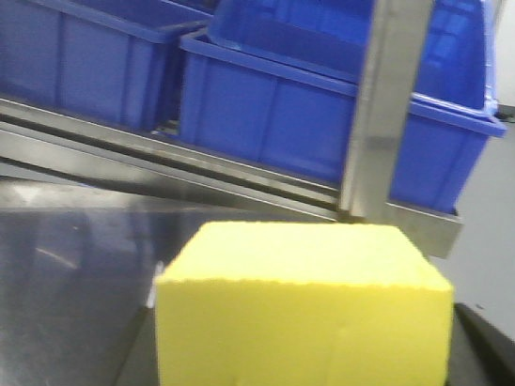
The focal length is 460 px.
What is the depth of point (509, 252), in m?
2.375
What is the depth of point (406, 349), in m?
0.081
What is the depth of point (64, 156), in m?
0.651
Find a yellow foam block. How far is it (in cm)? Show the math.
Pixel: (301, 348)
Edges: (156, 336), (450, 336)
Size in the image = 450 - 156 = 294 px
Actual size ≈ 5.1 cm
Depth = focal length × actual size / size in the image = 460 × 5.1 / 294 = 8.0 cm
